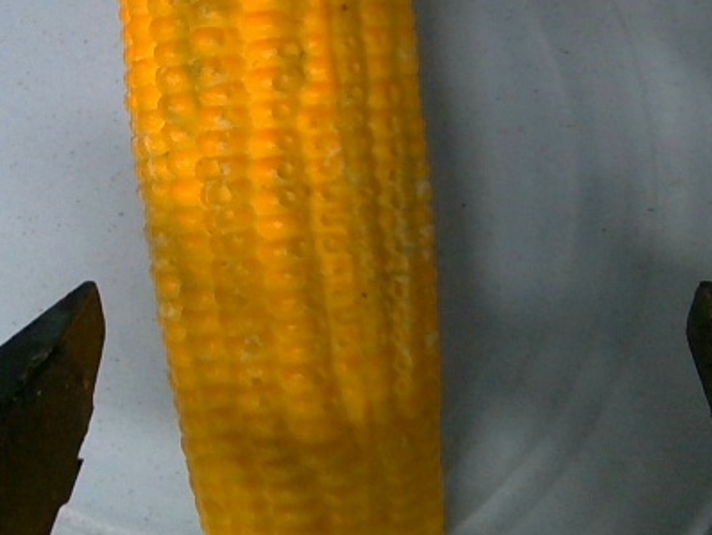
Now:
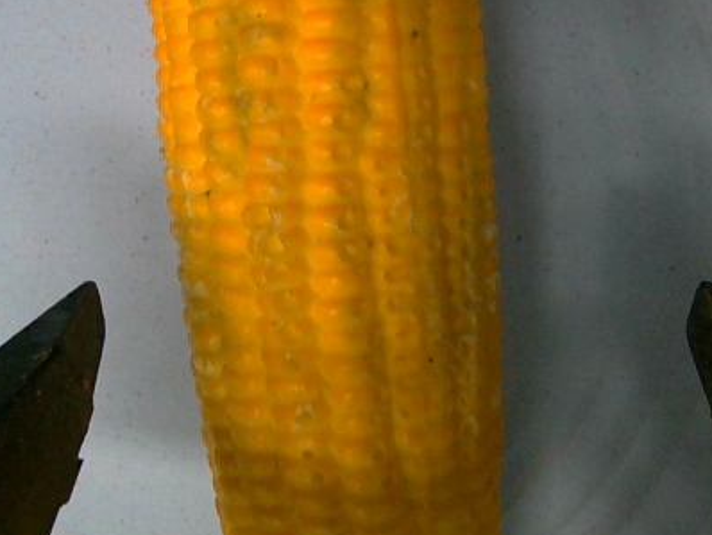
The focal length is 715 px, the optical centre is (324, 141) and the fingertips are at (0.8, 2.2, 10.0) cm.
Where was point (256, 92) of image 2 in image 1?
[205, 59]
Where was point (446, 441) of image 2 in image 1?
[381, 370]
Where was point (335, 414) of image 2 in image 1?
[280, 343]
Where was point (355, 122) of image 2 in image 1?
[292, 84]
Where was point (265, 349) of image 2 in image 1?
[218, 289]
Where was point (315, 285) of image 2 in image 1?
[260, 228]
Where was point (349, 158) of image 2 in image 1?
[288, 116]
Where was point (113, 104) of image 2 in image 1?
[90, 91]
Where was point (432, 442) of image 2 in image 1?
[368, 370]
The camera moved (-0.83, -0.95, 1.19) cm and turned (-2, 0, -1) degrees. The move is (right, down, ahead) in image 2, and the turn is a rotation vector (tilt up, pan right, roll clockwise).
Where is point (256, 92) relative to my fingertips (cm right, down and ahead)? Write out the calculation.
In image 1: (205, 59)
Lens distortion: small
Without the rotation = (205, 59) rotated by (2, 0, 1) degrees = (206, 32)
Parallax in y = 32 - 92 = -60 px
Pixels from centre = 32 - 141 = -109 px
Depth = (focal length * move down - pixels from centre * move ahead) / parallax = (715 * (-0.95) - (-109) * 1.19) / (-60) = (-679.25 - (-129.71)) / (-60) = -549.54 / (-60) = 9.2 cm
Right of the camera = (x - centre x) * depth / focal length = (256 - 324) * 9.2 / 715 = -0.9 cm
Down from the camera = (y - centre y) * depth / focal length = (92 - 141) * 9.2 / 715 = -0.6 cm
Offset = (right, down, depth) - fingertips = (-0.9, -0.6, 9.2) - (0.8, 2.2, 10.0) = (-1.7, -2.8, -0.8) cm
Between the fingers? no
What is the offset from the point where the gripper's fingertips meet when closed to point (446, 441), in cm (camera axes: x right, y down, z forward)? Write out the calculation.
In image 1: (381, 370)
Lens distortion: small
Without the rotation = (381, 370) rotated by (2, 0, 1) degrees = (377, 344)
Parallax in y = 344 - 441 = -97 px
Pixels from centre = 344 - 141 = 203 px
Depth = (focal length * move down - pixels from centre * move ahead) / parallax = (715 * (-0.95) - 203 * 1.19) / (-97) = (-679.25 - 241.57) / (-97) = -920.82 / (-97) = 9.5 cm
Right of the camera = (x - centre x) * depth / focal length = (446 - 324) * 9.5 / 715 = 1.6 cm
Down from the camera = (y - centre y) * depth / focal length = (441 - 141) * 9.5 / 715 = 4.0 cm
Offset = (right, down, depth) - fingertips = (1.6, 4.0, 9.5) - (0.8, 2.2, 10.0) = (0.8, 1.8, -0.5) cm
Between the fingers? maybe
